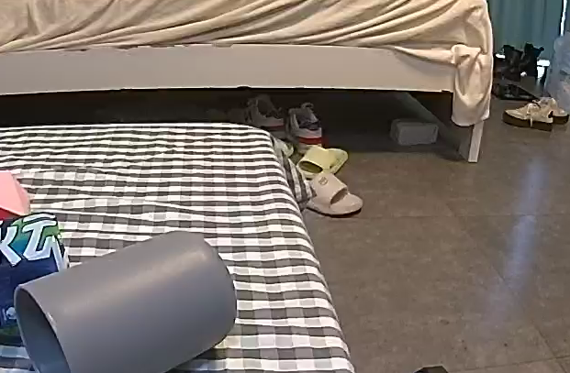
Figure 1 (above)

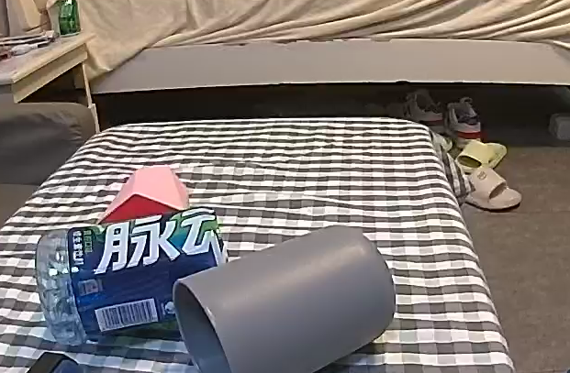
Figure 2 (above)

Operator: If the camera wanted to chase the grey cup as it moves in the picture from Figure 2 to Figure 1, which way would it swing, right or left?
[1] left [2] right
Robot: 1
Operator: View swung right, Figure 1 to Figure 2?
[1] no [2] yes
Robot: 1
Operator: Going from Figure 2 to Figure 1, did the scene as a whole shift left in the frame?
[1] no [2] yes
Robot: 2
